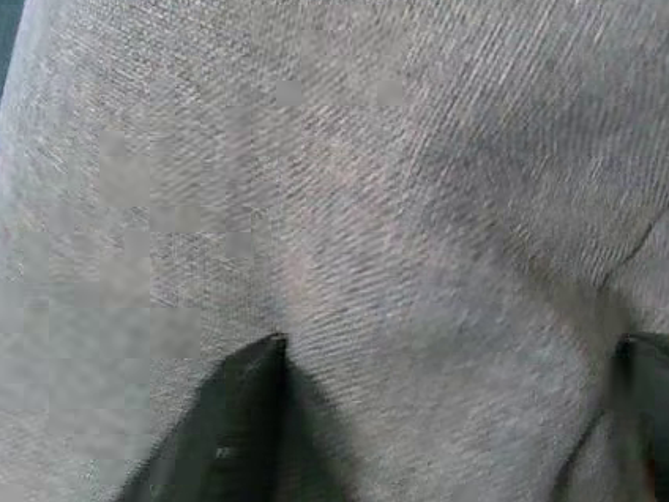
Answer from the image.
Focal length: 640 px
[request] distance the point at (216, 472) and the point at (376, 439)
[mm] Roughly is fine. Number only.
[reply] 27
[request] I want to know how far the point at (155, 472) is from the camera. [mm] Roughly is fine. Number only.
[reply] 78
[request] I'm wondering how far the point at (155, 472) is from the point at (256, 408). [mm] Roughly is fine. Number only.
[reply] 18
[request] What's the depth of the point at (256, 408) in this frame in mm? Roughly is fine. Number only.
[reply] 91
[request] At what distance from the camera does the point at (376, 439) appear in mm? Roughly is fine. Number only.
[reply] 94
